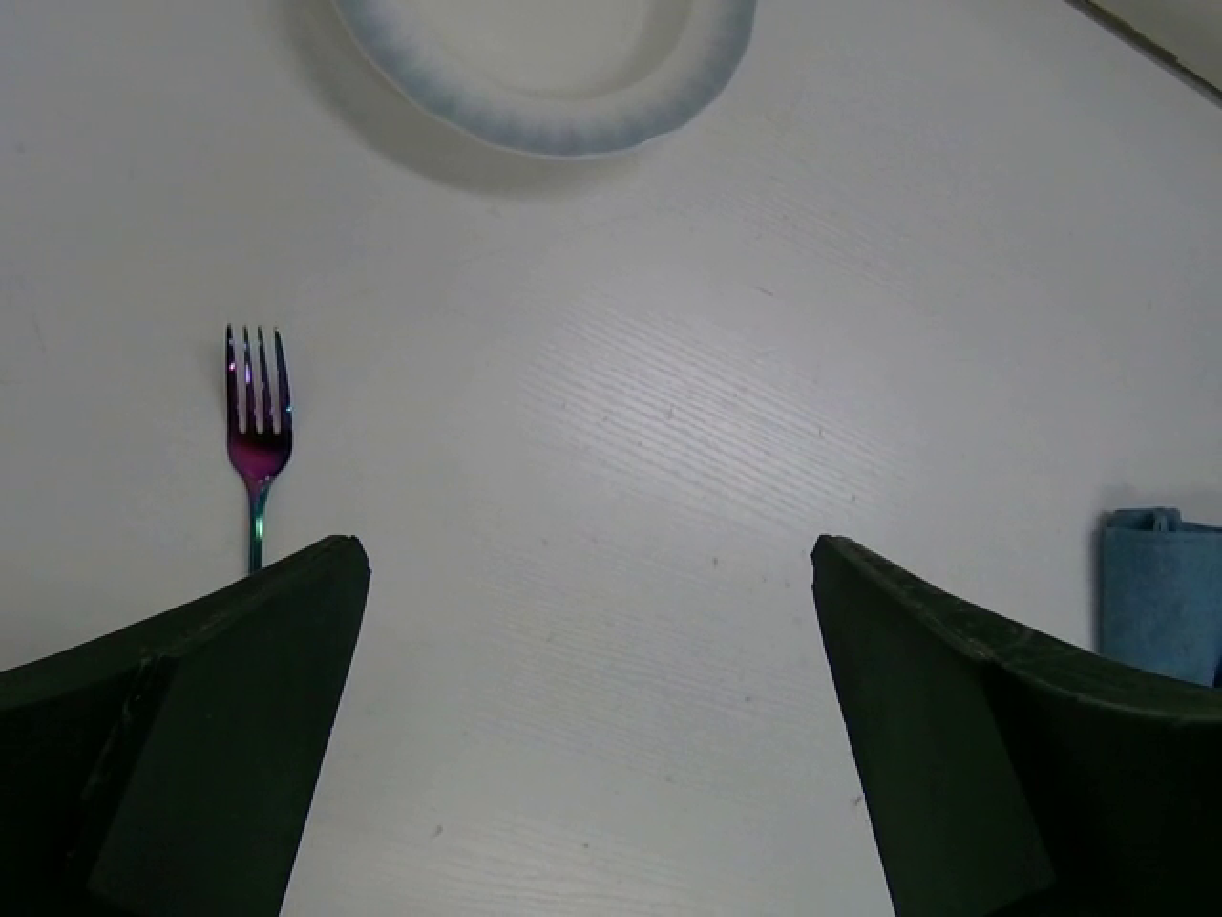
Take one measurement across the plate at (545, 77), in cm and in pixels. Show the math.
Real size ~ 16.3 cm
Edges: (386, 78), (730, 78)
Size in the image = 730 - 386 = 344 px
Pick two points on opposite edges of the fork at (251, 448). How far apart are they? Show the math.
Real size ~ 2.6 cm
Edges: (228, 449), (291, 447)
Size in the image = sqrt((291 - 228)**2 + (449 - 447)**2) = 63 px
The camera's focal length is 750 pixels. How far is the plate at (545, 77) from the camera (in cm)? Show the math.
Depth = focal length * real size / size in the image = 750 * 16.3 / 344 = 35.5 cm
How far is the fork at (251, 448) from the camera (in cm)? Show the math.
Depth = focal length * real size / size in the image = 750 * 2.6 / 63 = 31.0 cm
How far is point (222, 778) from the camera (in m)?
0.096
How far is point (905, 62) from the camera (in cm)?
43.7
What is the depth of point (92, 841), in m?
0.072
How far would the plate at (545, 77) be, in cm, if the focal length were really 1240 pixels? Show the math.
Depth = focal length * real size / size in the image = 1240 * 16.3 / 344 = 58.8 cm
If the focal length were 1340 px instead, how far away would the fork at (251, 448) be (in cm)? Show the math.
Depth = focal length * real size / size in the image = 1340 * 2.6 / 63 = 55.3 cm
